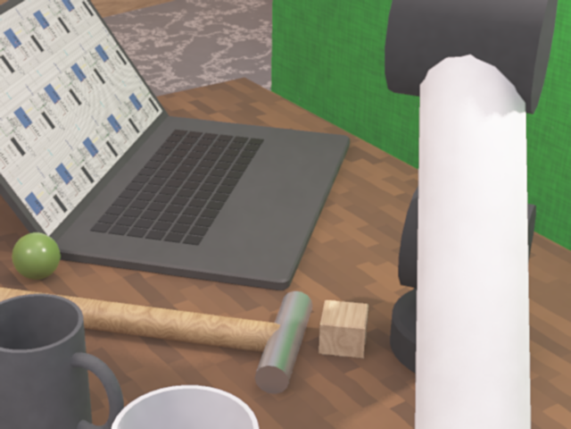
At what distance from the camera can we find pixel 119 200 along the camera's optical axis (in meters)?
1.04

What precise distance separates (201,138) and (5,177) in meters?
0.31

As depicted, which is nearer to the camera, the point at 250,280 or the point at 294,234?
the point at 250,280

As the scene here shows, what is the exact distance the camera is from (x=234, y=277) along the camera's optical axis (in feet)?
3.02

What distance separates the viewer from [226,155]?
1146mm

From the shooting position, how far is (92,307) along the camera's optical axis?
0.84 meters

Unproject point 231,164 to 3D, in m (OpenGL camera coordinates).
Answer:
(-0.061, 0.056, -1.127)

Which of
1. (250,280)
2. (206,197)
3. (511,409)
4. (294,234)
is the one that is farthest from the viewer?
(206,197)

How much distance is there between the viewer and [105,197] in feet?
3.44

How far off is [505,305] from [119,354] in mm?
379

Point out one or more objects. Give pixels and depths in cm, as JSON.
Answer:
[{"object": "laptop", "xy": [145, 162], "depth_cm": 112.9}, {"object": "block", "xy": [343, 329], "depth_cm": 81.5}, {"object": "ball", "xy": [36, 256], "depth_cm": 89.9}, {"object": "mug", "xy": [51, 370], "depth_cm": 66.5}]

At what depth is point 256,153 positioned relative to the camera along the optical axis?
1.16m

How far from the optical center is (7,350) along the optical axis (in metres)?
0.65

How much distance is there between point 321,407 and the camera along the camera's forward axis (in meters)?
0.77

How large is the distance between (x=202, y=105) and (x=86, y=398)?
2.194 ft

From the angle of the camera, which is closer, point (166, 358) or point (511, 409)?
point (511, 409)

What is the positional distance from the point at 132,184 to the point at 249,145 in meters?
0.16

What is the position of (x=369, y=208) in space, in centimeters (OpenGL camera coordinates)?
(9.0, 0.6, -106.6)
